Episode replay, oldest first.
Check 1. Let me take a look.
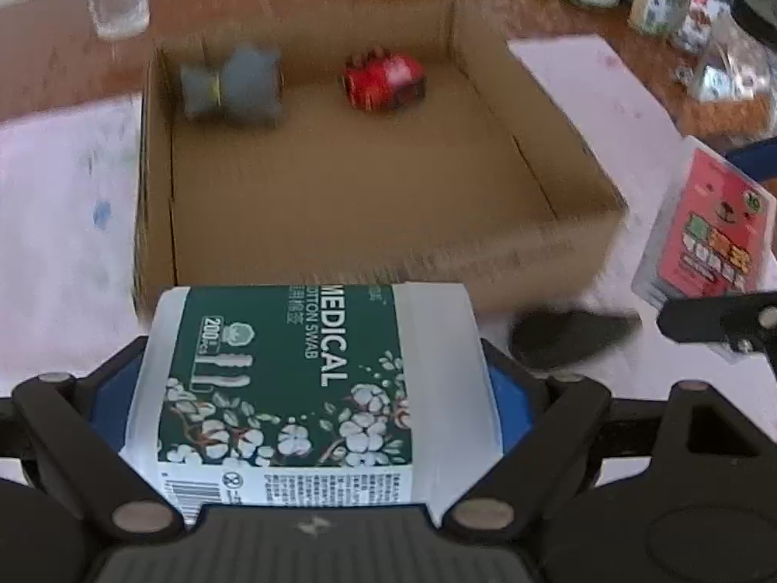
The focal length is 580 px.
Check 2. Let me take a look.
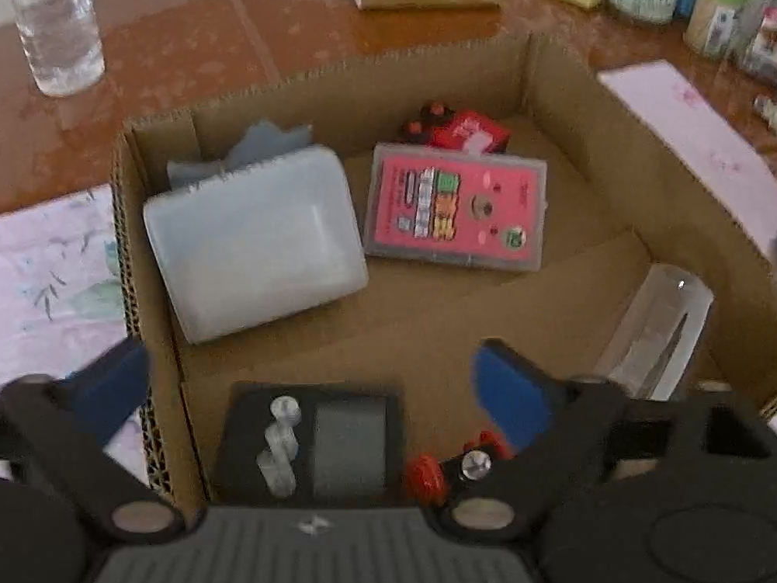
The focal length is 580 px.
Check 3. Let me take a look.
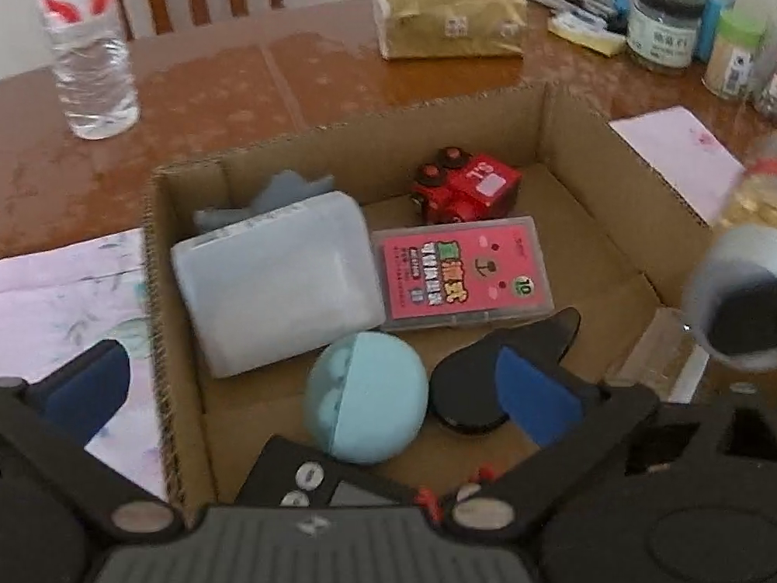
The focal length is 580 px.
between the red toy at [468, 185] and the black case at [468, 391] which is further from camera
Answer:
The red toy.
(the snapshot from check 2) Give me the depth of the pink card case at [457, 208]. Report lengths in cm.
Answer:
Approx. 27.1 centimeters.
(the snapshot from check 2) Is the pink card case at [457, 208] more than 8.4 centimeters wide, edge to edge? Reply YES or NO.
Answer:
NO.
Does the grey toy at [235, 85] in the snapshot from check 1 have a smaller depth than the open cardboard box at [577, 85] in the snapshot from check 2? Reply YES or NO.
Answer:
NO.
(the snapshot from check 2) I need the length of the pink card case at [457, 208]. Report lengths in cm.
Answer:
Approx. 8.7 centimeters.
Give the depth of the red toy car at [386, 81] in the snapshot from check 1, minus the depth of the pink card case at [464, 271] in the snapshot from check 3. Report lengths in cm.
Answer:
13.2 centimeters.
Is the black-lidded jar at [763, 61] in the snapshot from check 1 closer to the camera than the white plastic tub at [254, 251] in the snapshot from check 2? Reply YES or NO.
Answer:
NO.
